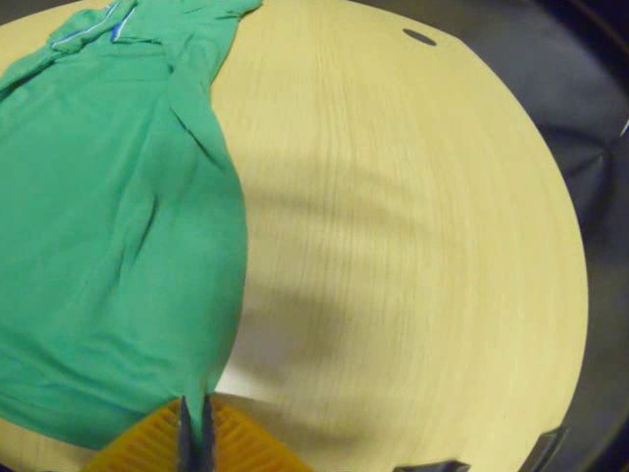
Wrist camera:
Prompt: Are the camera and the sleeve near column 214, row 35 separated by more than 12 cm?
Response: yes

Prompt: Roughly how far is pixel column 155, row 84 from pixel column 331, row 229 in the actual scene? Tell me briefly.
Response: The distance is about 18.1 cm.

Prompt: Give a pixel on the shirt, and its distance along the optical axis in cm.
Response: column 63, row 235, 13.1 cm

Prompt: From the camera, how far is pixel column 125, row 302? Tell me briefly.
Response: Close to 12.9 cm.

